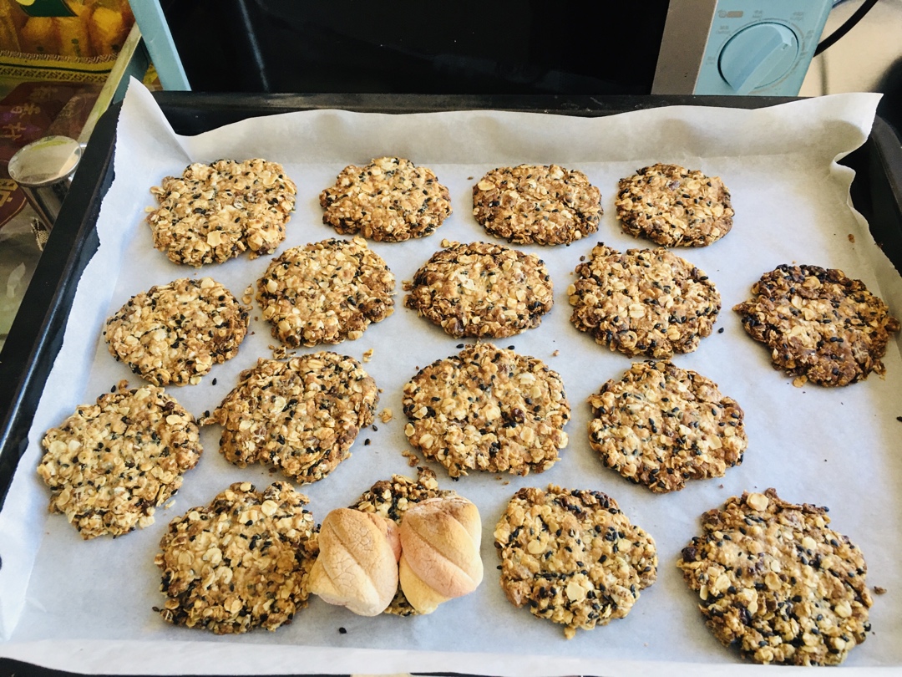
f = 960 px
[INFO] d(the round oat cookie located at (778, 580), the spot at (80, 496)): 304mm
[INFO] the spot at (388, 291) → the microwave timer dial located at (757, 56) length: 232mm
[INFO] the round oat cookie located at (778, 580) z-depth: 404mm
